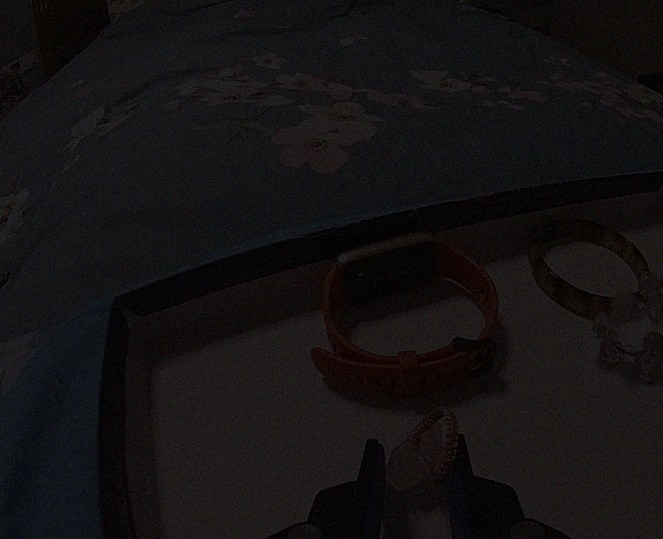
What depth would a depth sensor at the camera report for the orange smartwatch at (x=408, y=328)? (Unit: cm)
16.9 cm
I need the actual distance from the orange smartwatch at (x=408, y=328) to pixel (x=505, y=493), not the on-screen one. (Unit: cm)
9.1 cm
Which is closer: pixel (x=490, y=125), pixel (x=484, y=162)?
pixel (x=484, y=162)
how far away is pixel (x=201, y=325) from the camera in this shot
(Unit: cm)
17.5 cm
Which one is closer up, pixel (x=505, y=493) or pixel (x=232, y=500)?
pixel (x=505, y=493)
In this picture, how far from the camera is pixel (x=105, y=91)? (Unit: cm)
72.7 cm
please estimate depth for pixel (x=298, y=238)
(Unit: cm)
17.3 cm
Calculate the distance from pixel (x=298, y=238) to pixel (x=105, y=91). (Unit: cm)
78.7 cm
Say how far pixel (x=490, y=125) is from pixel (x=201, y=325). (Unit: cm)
42.2 cm
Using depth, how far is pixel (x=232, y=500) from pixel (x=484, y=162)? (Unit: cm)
37.2 cm
